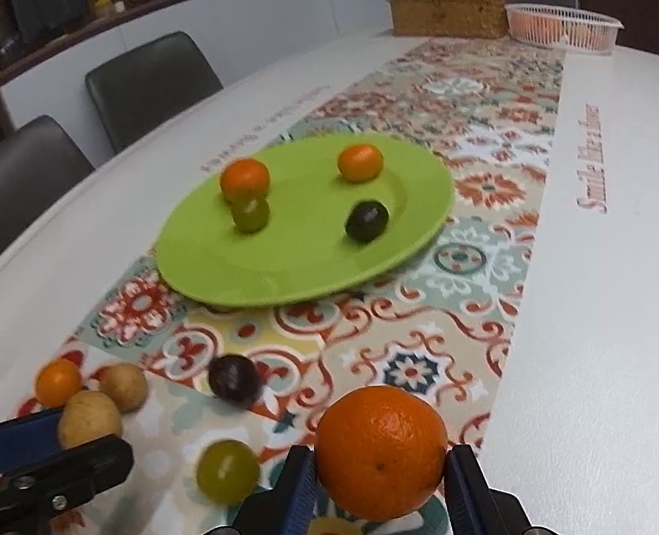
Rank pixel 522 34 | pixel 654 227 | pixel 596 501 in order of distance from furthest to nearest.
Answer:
pixel 522 34, pixel 654 227, pixel 596 501

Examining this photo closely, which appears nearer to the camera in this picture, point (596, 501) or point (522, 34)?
point (596, 501)

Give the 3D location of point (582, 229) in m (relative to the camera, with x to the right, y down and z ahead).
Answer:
(0.173, -0.033, 0.264)

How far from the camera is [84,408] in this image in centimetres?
13.2

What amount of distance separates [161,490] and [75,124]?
1.093m

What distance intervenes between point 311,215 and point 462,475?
0.821 feet

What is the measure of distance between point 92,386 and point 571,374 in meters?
0.277

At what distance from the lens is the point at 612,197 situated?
29.0 cm

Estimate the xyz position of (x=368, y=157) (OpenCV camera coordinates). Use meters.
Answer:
(0.029, -0.087, 0.332)

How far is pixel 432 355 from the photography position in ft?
0.683

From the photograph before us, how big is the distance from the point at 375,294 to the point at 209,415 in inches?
4.52

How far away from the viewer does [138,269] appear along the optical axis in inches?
12.99

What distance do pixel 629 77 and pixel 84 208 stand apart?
85.1cm

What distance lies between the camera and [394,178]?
33.1 centimetres

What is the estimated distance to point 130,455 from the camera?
134 millimetres

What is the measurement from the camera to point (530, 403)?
0.576ft

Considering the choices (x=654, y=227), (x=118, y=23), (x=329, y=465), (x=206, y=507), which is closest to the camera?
(x=329, y=465)

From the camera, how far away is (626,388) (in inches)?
6.59

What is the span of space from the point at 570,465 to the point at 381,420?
0.336 ft

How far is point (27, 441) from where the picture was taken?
0.425ft

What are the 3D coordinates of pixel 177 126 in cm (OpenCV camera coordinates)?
(-24.5, -23.2, 64.5)

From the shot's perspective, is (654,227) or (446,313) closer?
(446,313)
